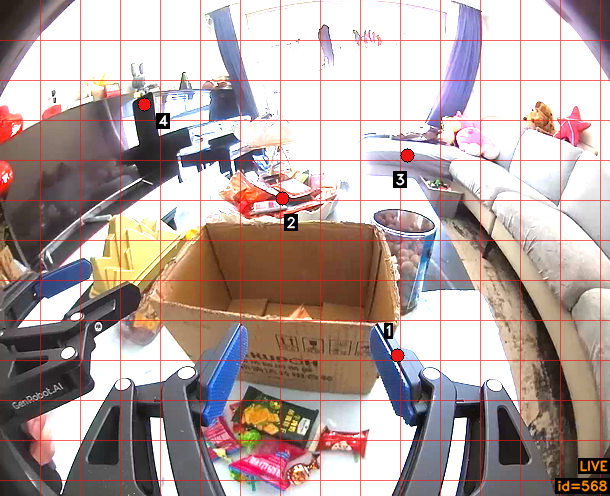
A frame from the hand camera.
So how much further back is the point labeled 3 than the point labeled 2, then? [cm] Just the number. 103.0
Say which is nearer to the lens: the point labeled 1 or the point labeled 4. point labeled 1
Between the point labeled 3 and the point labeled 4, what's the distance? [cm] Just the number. 198.5
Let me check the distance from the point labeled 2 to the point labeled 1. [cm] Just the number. 42.5
